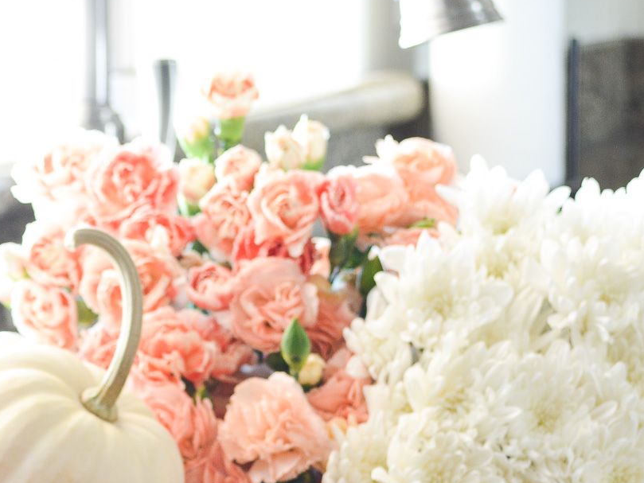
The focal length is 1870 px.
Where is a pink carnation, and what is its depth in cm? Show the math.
Position in the image: (273, 430)
Edges: (236, 387), (307, 468)
Span in the image = sqrt((307 - 236)^2 + (468 - 387)^2) = 108 px
True span ≈ 5.0 cm
Distance from the camera = focal length * true span / span in the image = 1870 * 5.0 / 108 = 86.6 cm
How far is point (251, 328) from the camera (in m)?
0.898
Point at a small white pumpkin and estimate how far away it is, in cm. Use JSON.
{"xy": [52, 434], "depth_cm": 83.0}
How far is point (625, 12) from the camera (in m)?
2.383
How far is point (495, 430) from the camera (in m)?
0.812
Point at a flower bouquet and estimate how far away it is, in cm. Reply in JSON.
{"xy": [226, 290], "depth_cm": 90.2}
